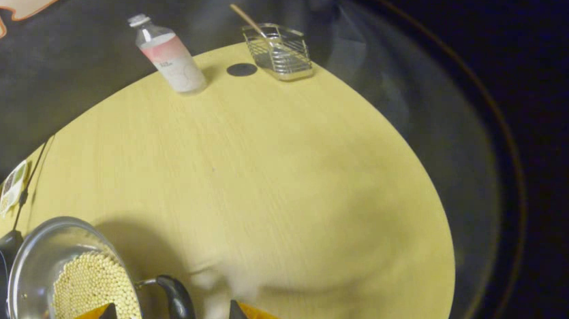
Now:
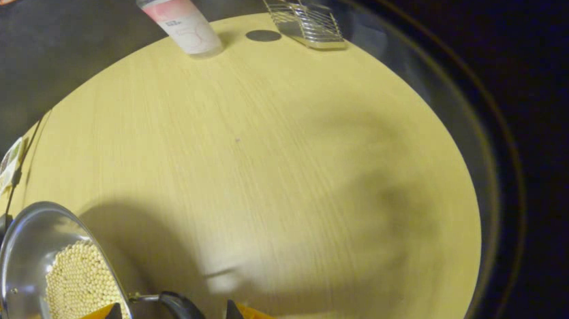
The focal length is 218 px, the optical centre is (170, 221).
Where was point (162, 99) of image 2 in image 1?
[157, 132]
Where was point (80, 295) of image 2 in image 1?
[86, 298]
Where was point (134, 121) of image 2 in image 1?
[133, 151]
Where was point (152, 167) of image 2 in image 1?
[149, 192]
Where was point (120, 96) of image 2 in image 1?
[119, 128]
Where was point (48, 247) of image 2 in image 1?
[60, 257]
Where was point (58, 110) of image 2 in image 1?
[61, 135]
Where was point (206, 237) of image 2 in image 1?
[193, 248]
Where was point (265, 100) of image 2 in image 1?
[242, 133]
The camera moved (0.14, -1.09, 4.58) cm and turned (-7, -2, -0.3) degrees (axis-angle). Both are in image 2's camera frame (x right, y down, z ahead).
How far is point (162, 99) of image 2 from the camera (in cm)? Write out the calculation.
Match in image 1: (157, 132)
Lens distortion: too large to triangulate
Depth by eye ≈ 24.7 cm
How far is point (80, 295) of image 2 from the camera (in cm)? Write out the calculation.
Match in image 1: (86, 298)
Lens distortion: too large to triangulate
Depth by eye ≈ 24.6 cm
